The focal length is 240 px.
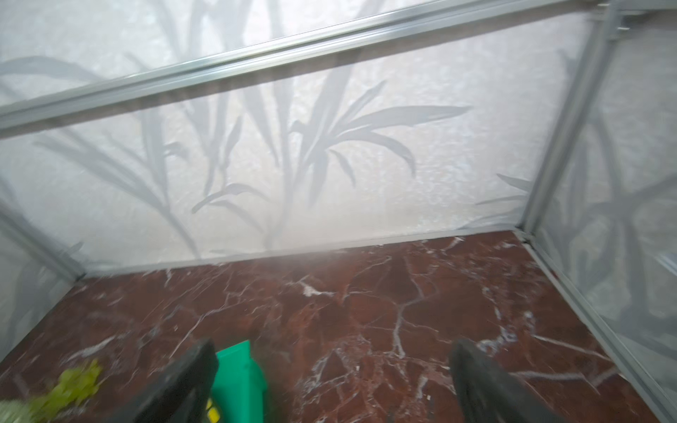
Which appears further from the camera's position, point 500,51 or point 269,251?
point 269,251

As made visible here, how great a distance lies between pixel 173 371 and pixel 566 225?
613 millimetres

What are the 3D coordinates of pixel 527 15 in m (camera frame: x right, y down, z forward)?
(0.276, -0.258, 0.333)

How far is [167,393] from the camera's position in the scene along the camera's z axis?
6.8 cm

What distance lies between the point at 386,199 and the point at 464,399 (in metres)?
0.455

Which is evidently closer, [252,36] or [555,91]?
[252,36]

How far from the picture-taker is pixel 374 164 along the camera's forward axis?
18.87 inches

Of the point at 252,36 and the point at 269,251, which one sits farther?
the point at 269,251

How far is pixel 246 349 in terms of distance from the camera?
34.3 centimetres

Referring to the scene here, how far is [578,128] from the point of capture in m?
0.387

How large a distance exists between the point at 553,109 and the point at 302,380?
0.587m

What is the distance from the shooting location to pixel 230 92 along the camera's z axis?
412mm

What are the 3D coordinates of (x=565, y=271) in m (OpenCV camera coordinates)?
(0.454, 0.108, 0.458)

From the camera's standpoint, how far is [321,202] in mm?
537

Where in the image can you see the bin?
(238,374)

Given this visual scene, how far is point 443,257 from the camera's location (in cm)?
48.5

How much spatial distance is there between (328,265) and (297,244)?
0.121 meters

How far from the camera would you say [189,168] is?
0.502 metres
